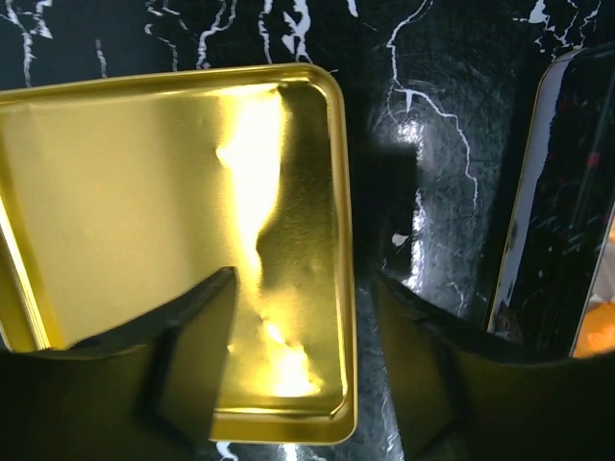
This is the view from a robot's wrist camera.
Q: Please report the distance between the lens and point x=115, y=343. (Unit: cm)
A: approx. 7.5 centimeters
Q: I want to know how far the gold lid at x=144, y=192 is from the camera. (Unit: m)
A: approx. 0.168 meters
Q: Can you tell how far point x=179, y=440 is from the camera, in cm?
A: approx. 8.0 centimeters
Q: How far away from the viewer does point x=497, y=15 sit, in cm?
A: approx. 13.5 centimeters
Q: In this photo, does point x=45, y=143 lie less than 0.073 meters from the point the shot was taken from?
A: no
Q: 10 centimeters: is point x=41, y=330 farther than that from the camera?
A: yes
